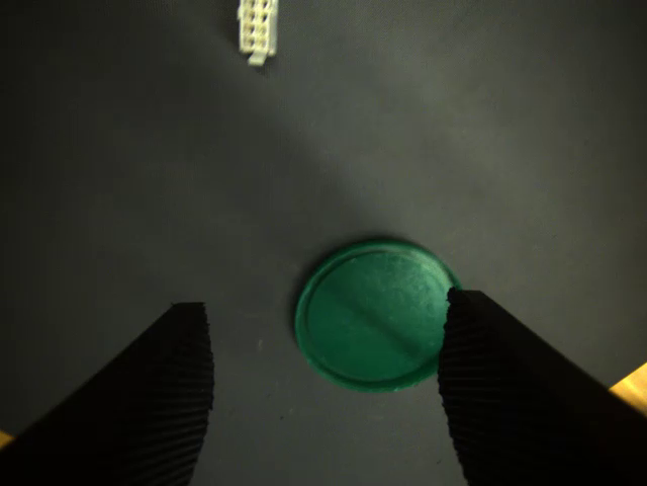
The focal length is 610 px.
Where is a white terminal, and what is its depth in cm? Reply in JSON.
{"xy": [257, 14], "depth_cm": 21.6}
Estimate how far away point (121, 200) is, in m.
0.253
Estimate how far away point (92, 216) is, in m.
0.254
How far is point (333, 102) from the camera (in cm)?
24.2
